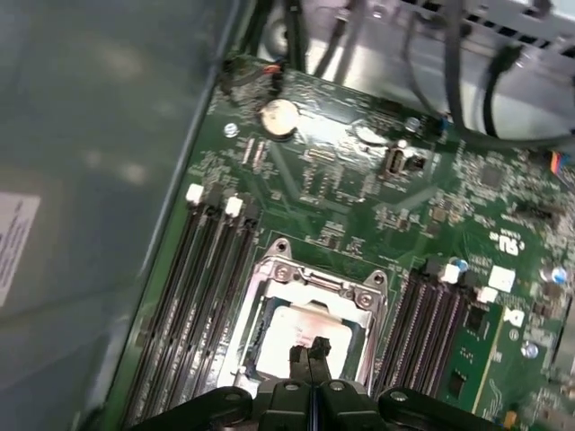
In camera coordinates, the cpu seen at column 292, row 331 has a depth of 0.186 metres.
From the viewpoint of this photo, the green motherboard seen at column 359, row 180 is 0.199 metres away.
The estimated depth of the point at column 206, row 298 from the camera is 0.192 metres.
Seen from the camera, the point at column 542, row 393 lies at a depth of 0.197 metres.
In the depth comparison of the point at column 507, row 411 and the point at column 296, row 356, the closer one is the point at column 296, row 356.
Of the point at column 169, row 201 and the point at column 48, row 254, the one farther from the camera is the point at column 169, row 201.
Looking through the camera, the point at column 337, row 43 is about 0.218 metres away.
